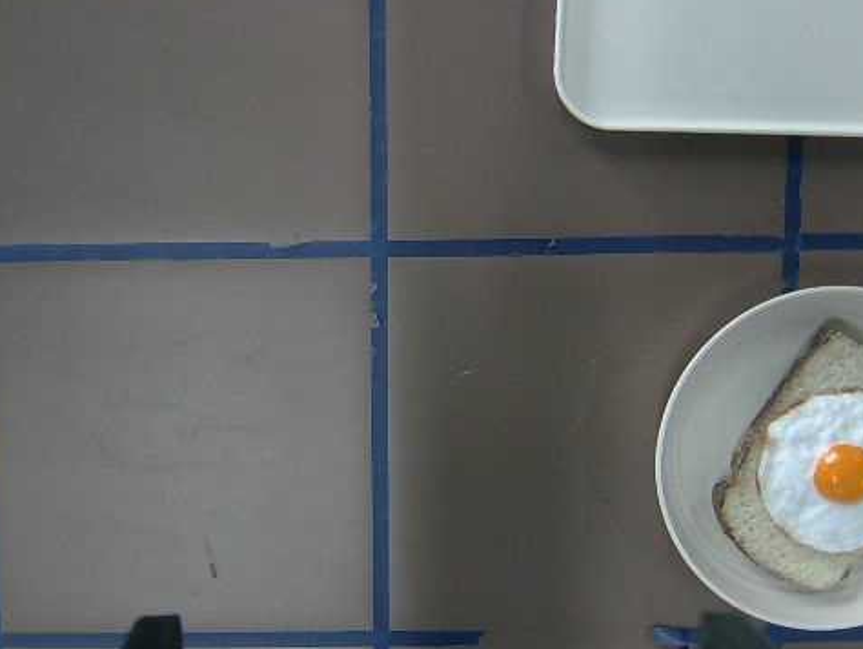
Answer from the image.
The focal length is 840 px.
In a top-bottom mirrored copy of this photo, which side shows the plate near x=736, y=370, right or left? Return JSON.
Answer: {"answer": "right"}
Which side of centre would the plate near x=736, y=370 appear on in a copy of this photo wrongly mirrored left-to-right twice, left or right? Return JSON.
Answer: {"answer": "right"}
